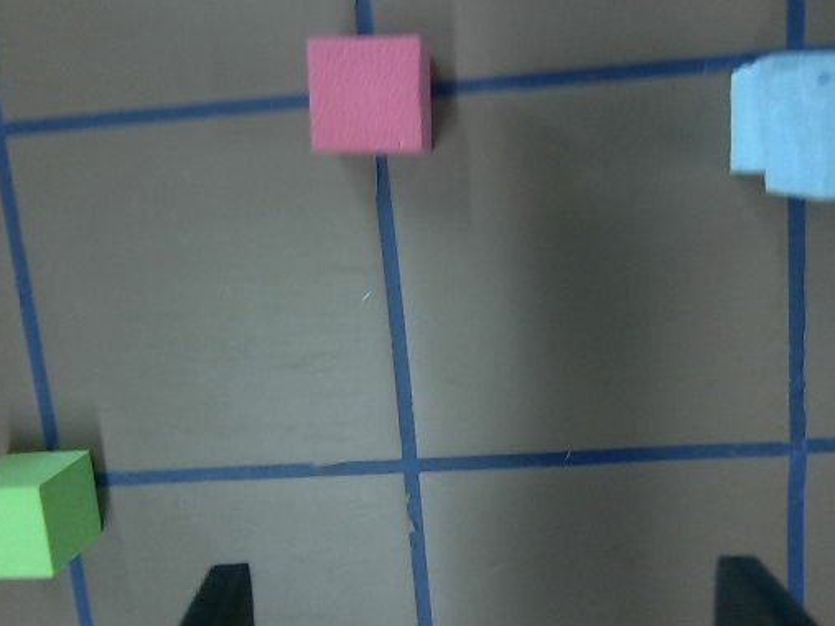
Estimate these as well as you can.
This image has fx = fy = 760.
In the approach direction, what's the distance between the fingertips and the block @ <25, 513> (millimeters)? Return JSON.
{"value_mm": 288}
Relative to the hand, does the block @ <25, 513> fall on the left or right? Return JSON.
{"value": "left"}
